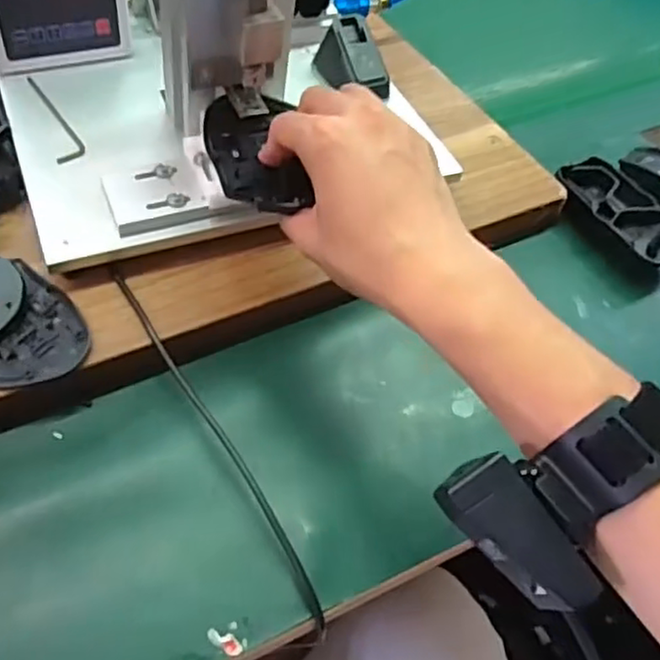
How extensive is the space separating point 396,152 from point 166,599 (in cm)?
26.3

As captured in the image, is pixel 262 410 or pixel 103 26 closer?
pixel 262 410

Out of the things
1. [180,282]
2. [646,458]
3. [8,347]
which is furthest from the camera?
[180,282]

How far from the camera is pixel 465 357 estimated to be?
309mm

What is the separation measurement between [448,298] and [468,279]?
0.042 feet

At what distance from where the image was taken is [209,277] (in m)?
0.436

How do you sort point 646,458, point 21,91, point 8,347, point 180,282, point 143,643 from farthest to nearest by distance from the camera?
point 21,91, point 180,282, point 8,347, point 143,643, point 646,458

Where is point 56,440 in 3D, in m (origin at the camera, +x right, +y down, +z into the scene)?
(-0.166, 0.067, 0.377)

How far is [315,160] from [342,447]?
19.9 centimetres

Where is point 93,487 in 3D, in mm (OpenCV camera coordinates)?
(-141, 93, 369)

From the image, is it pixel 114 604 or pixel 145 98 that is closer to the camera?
pixel 114 604

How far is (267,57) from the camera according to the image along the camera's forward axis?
39.7cm

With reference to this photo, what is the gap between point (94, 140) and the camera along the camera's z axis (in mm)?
470

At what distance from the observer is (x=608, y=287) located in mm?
532

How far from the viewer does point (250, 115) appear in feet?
1.417

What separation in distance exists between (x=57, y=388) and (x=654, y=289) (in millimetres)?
453

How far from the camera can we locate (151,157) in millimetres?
462

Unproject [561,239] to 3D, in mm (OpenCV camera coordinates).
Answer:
(176, -70, 543)

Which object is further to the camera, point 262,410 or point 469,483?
point 262,410

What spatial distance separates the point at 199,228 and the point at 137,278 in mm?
53

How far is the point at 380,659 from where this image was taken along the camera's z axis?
0.496m

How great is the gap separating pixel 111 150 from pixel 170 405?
19.8 centimetres

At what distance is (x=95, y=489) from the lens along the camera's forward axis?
36.9cm
